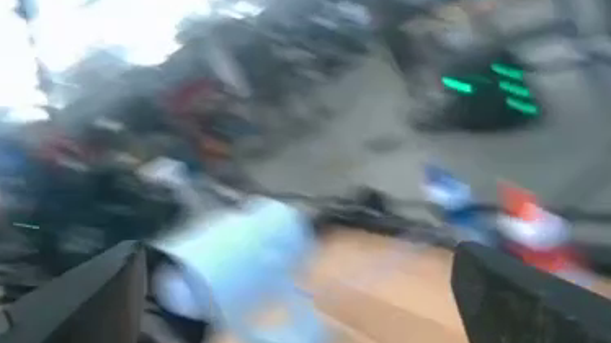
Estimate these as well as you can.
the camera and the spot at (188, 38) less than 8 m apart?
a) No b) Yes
b
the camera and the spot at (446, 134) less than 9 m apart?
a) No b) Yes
b
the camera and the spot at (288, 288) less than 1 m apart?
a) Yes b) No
a
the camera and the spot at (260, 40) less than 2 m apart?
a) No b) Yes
a
